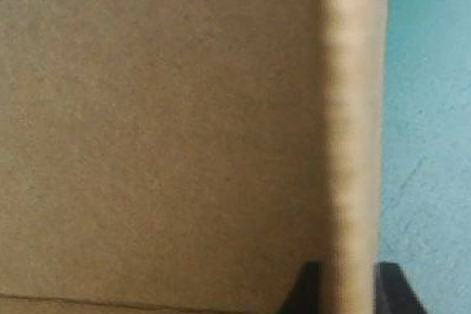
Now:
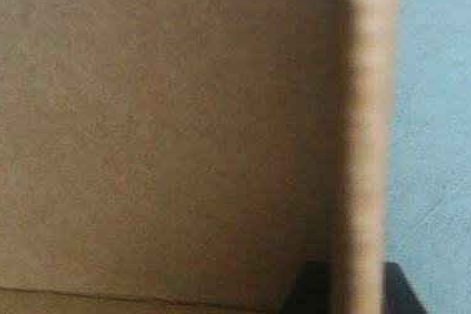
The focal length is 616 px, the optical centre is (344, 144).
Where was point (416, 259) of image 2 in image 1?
out of view
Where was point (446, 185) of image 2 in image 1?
out of view
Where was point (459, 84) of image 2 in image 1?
out of view
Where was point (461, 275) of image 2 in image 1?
out of view
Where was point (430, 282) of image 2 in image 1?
out of view
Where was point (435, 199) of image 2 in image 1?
out of view
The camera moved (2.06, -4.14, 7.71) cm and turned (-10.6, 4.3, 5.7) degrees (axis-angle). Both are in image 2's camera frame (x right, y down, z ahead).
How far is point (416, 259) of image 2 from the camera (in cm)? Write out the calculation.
Same point in image 1: out of view, so can't triangulate
Estimated depth ≈ 34.7 cm
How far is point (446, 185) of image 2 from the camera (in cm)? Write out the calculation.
Same point in image 1: out of view, so can't triangulate
Estimated depth ≈ 35.5 cm
